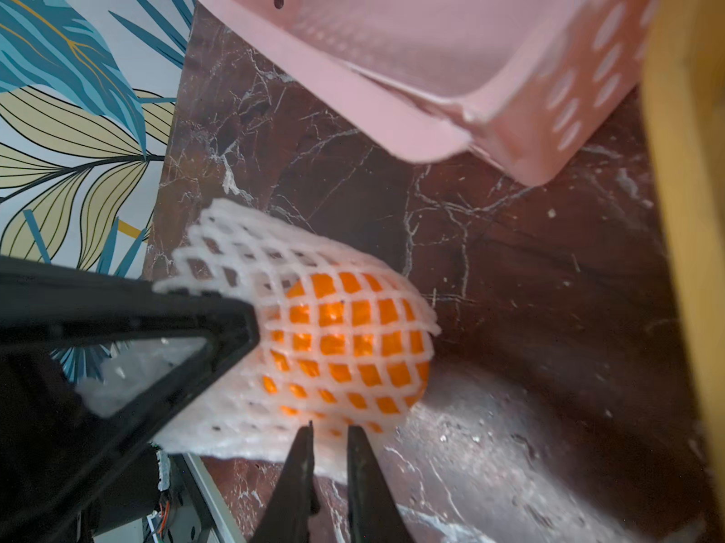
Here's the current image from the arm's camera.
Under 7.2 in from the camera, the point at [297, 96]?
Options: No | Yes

No

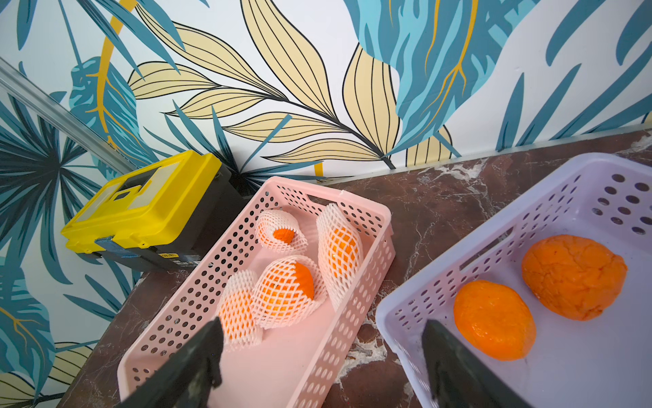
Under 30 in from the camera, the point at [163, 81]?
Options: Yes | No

Yes

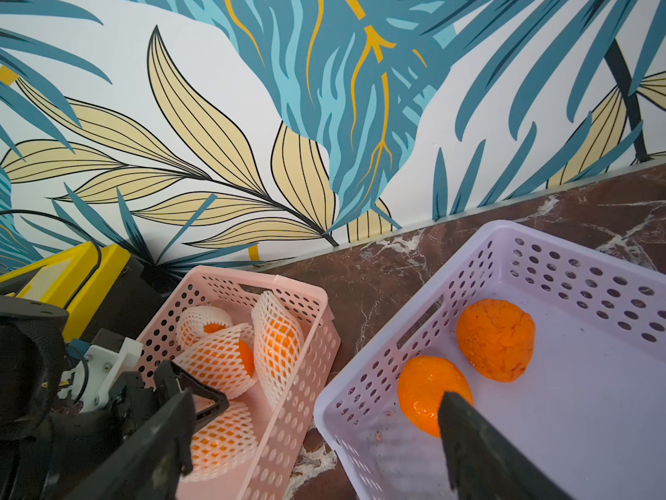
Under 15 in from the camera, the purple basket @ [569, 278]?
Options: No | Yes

Yes

